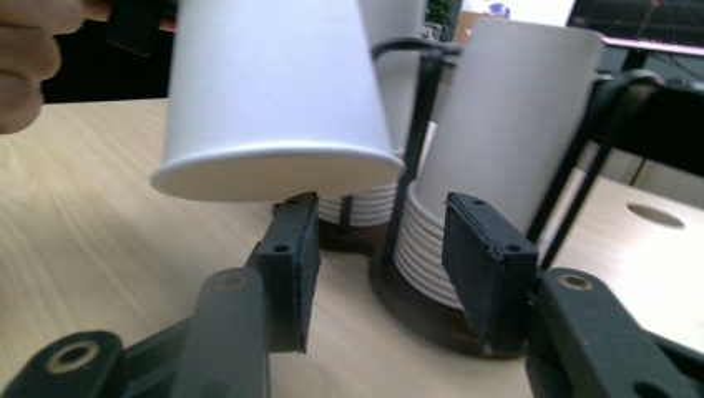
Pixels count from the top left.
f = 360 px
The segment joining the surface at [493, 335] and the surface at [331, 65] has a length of 0.082 meters.
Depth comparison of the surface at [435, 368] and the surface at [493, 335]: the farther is the surface at [435, 368].
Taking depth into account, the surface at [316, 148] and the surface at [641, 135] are 1.006 meters apart.
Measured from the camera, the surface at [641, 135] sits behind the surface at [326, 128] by 0.728 meters.
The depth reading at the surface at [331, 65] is 0.103 meters.
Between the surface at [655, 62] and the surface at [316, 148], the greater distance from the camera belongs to the surface at [655, 62].
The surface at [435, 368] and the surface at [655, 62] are 1.926 meters apart.
